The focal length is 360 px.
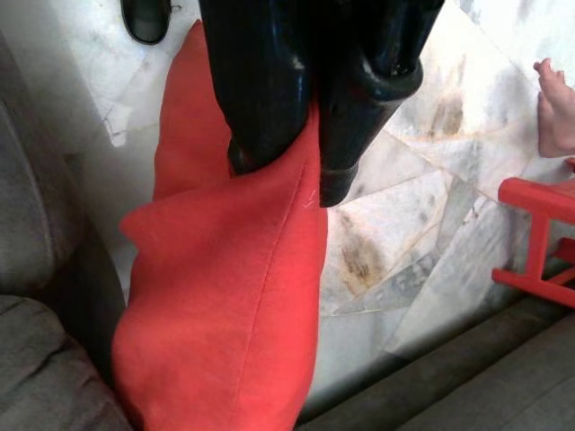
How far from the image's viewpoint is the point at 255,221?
7.5cm

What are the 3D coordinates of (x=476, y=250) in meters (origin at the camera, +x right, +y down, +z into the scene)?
(0.551, 0.111, 1.040)

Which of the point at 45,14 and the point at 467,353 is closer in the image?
the point at 45,14

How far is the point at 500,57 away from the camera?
867 mm

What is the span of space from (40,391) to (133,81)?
52.3 centimetres

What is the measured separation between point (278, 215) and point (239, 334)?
4.8 centimetres

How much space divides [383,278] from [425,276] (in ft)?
0.486

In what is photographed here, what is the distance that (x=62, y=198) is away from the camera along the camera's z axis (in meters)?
0.287

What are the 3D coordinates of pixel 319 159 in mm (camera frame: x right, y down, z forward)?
(6, -10, 68)

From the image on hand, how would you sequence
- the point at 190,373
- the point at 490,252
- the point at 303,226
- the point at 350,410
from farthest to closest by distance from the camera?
the point at 490,252
the point at 350,410
the point at 190,373
the point at 303,226

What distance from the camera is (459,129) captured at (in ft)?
2.896

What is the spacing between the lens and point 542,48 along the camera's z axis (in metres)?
0.915

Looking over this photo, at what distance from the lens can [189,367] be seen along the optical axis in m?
0.131

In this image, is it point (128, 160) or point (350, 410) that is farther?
point (350, 410)

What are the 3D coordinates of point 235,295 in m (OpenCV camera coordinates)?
(-0.014, 0.021, 0.092)

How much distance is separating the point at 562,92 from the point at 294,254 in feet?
3.234

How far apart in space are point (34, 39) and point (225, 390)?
60.3 cm

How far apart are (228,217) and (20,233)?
0.226m

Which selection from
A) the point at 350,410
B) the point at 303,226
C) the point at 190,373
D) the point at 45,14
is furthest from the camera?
the point at 350,410

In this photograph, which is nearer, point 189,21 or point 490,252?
point 189,21

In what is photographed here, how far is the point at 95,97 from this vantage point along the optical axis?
56.0cm

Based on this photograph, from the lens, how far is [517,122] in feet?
3.139

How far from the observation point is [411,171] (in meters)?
0.859
